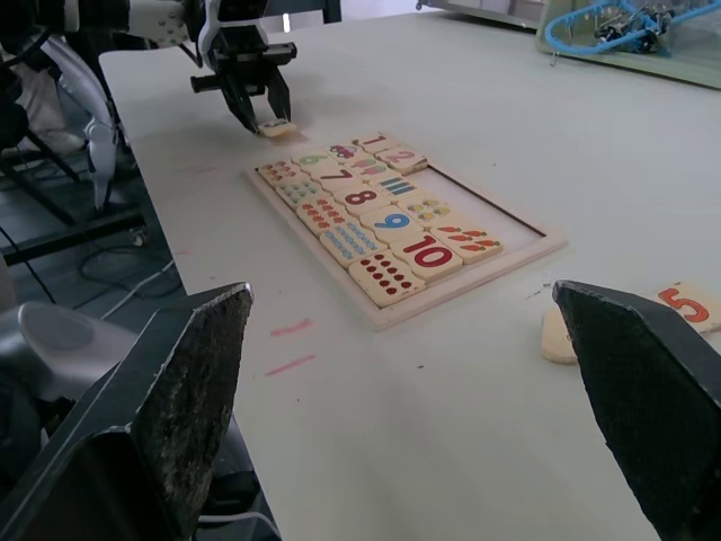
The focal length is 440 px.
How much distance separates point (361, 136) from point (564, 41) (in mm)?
367

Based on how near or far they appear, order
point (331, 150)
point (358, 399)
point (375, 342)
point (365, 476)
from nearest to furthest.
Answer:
point (365, 476)
point (358, 399)
point (375, 342)
point (331, 150)

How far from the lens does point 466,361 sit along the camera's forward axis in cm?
18.8

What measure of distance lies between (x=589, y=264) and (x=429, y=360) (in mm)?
112

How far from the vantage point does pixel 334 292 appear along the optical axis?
22.6 cm

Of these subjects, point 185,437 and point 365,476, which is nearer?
point 185,437

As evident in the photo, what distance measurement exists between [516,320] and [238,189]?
21.4cm

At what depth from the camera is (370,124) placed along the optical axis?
16.05 inches

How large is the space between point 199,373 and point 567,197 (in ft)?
0.91

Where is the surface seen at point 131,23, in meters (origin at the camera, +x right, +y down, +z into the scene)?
(-0.204, -0.218, 0.387)

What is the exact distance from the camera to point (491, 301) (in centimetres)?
21.6

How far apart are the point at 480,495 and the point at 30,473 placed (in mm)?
131

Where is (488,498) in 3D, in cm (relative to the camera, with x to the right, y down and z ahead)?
(4.2, 7.5, 14.3)

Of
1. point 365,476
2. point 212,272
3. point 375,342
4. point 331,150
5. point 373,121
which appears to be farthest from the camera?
point 373,121

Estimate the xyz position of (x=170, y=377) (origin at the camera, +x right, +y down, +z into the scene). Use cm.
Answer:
(-2.8, 1.6, 6.4)

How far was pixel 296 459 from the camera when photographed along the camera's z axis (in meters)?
0.16

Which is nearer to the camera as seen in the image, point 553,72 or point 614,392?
point 614,392

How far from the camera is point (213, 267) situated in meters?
0.25

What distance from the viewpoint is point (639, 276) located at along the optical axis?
0.740 feet

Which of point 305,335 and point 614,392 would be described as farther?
point 305,335

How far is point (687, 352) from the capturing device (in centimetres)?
6.5

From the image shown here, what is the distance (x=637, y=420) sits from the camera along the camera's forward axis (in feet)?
0.24

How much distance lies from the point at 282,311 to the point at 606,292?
157mm
